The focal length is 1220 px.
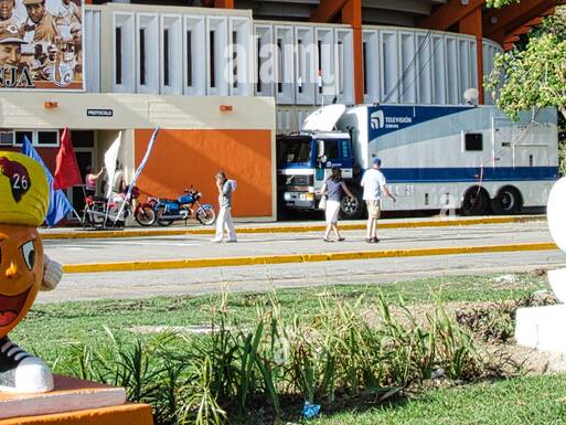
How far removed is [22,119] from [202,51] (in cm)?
648

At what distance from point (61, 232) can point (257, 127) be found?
30.5 ft

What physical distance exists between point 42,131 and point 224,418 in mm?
27885

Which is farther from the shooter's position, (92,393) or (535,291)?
(535,291)

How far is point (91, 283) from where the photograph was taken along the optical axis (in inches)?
681

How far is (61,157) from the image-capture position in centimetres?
2905

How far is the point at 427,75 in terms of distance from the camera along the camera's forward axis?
142 ft

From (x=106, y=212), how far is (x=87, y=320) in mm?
19596

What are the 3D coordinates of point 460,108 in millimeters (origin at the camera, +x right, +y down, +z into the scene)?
(5734, -3349, 39231)

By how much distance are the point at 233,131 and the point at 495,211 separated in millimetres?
9582

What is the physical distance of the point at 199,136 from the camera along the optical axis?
3603cm

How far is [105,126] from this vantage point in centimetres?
3460

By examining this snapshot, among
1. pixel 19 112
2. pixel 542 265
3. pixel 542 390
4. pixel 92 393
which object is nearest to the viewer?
pixel 92 393

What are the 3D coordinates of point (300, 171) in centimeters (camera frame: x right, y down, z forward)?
(54, -126, 3752)

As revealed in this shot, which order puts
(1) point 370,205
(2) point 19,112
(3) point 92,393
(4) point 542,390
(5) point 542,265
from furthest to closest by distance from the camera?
1. (2) point 19,112
2. (1) point 370,205
3. (5) point 542,265
4. (4) point 542,390
5. (3) point 92,393

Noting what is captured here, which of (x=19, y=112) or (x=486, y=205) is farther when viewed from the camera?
(x=486, y=205)

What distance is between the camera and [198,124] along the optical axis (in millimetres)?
36001

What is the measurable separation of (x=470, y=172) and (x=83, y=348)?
31889 mm

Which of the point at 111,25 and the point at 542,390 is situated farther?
the point at 111,25

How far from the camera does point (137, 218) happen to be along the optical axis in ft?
110

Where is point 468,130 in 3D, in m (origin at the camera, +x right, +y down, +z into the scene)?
(6.00, -2.65, 39.38)

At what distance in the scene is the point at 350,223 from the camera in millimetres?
34629

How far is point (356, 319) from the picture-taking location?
367 inches
